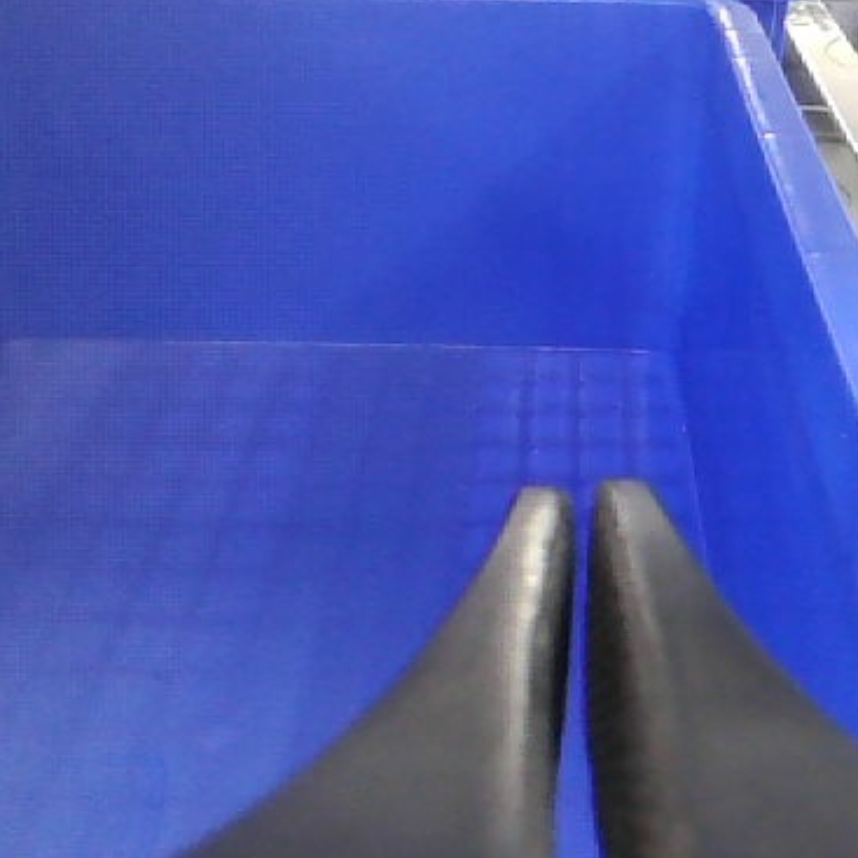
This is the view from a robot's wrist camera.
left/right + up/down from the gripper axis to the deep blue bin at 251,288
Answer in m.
left: 0.134 m; down: 0.112 m

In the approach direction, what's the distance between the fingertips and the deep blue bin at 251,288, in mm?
349 mm

